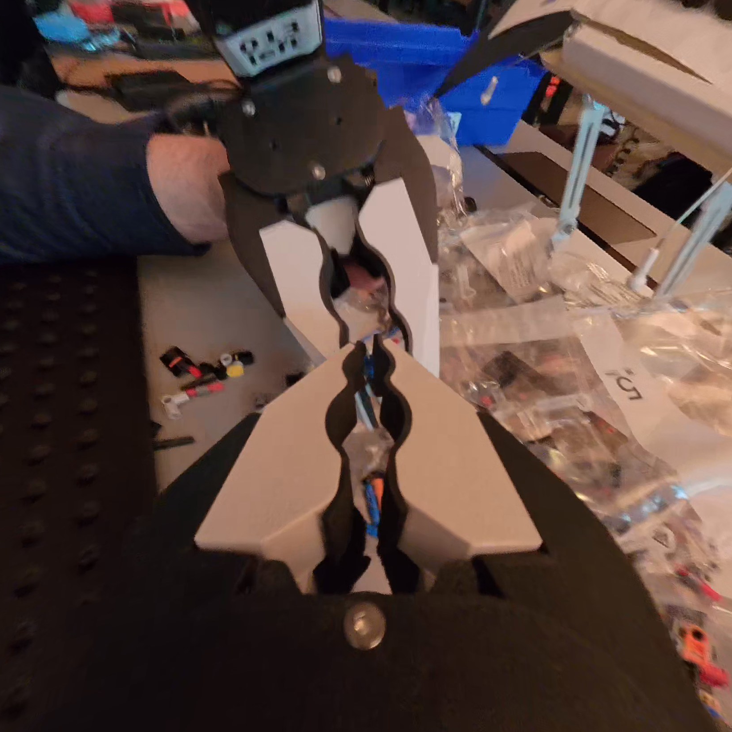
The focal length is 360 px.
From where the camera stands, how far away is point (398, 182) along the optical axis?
0.529 ft

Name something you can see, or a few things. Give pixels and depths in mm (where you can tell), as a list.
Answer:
- blue pin [369, 368]
- dark blue sleeve [57, 181]: 239 mm
- stand [657, 65]: 234 mm

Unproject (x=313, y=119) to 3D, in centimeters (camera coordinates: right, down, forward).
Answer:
(-2.2, -10.6, 15.9)

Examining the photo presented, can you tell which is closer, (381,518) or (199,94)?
(381,518)

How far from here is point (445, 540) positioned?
6.4cm

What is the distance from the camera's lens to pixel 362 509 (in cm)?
21.7

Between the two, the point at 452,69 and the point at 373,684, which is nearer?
the point at 373,684

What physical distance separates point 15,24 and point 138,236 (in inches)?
50.19

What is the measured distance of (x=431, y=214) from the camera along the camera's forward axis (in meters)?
0.160

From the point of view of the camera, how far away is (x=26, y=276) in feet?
0.884

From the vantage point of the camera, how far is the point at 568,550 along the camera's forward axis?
0.062 metres

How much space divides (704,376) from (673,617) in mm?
187

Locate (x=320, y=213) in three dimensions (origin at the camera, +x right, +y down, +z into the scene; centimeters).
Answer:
(-2.3, -7.6, 18.2)

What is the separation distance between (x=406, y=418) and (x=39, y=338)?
26.8 cm

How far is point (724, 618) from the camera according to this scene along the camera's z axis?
196 mm

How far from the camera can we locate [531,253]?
320 millimetres

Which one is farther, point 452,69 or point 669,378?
point 452,69

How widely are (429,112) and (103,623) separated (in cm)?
54.4
